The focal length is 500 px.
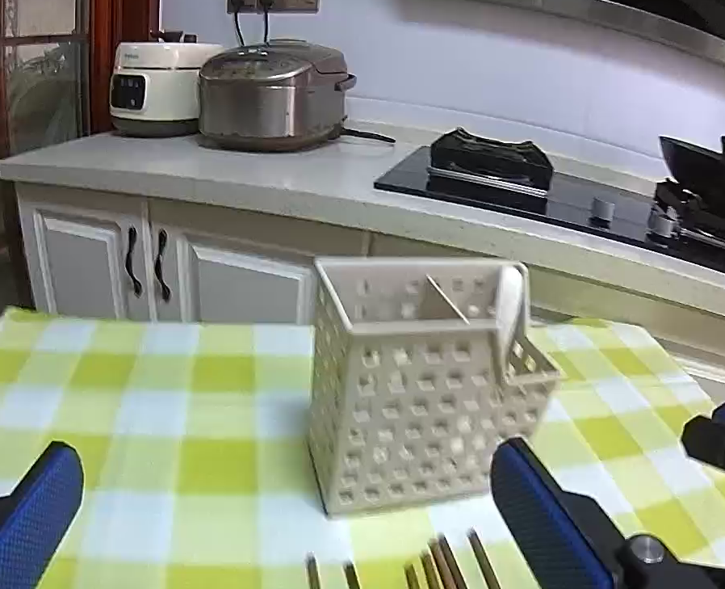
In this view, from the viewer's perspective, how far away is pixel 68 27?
1.050 meters

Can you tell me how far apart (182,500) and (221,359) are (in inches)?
6.78

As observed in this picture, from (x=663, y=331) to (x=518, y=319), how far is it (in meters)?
0.417

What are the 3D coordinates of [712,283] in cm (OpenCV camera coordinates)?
(47.0, -1.8, 54.4)

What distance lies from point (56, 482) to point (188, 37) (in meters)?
1.186

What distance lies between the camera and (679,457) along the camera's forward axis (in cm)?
38.2

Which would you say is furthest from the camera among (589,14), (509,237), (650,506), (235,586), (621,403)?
(589,14)

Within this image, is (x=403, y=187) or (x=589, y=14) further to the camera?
(x=589, y=14)

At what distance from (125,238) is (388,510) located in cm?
69.7

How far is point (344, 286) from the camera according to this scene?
1.012 ft

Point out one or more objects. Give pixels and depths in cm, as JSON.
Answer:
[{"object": "hob", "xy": [597, 216], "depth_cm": 70.1}, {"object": "counter", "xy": [257, 172], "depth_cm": 75.3}]

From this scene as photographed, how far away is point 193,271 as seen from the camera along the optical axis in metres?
0.795

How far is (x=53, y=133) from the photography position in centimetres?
112.5

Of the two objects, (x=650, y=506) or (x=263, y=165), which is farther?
(x=263, y=165)

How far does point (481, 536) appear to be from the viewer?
0.982 ft

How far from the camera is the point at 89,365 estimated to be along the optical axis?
40.4 cm

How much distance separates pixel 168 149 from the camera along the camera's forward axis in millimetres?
898

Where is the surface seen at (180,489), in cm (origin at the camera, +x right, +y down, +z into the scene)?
(-12.0, 13.2, 30.1)
